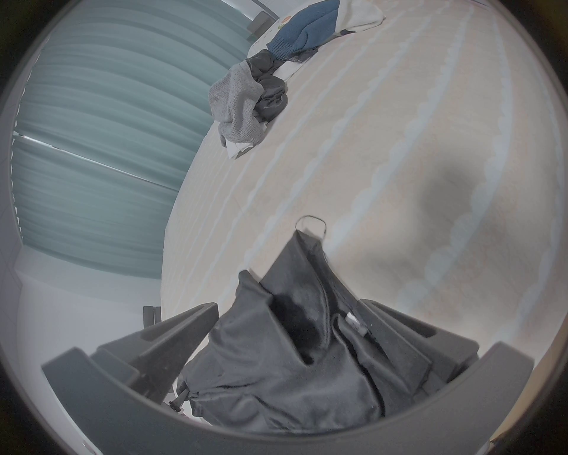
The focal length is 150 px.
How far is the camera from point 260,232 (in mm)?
204

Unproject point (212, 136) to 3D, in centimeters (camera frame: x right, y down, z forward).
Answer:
(-36.9, -47.4, 67.8)

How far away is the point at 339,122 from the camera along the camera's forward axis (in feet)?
0.504

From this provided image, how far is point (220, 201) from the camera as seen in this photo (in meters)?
0.333

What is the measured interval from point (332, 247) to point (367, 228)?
0.113ft

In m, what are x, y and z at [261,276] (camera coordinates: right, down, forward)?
(-0.028, 0.060, 0.184)

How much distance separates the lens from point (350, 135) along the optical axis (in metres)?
0.140

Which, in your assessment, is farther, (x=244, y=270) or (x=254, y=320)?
(x=244, y=270)

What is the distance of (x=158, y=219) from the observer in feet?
4.613

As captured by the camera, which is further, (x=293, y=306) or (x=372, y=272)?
(x=293, y=306)

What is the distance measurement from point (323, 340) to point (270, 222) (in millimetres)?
141

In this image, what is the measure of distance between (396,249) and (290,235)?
0.339 ft

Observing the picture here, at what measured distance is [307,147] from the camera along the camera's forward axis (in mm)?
181

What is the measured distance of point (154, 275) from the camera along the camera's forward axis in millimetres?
1855

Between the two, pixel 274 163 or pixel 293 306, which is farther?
pixel 274 163

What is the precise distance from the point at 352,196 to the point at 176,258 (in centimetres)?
70.2

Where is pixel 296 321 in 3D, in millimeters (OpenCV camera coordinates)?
(11, 81, 121)

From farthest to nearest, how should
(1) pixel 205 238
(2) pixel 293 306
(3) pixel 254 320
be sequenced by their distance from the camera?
(1) pixel 205 238
(3) pixel 254 320
(2) pixel 293 306

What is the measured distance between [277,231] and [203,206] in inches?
13.57

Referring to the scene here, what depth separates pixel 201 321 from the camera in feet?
0.227

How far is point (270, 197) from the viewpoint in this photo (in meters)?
0.208

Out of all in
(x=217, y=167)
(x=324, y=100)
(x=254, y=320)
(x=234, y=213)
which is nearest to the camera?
(x=254, y=320)

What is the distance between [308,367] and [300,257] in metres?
0.098
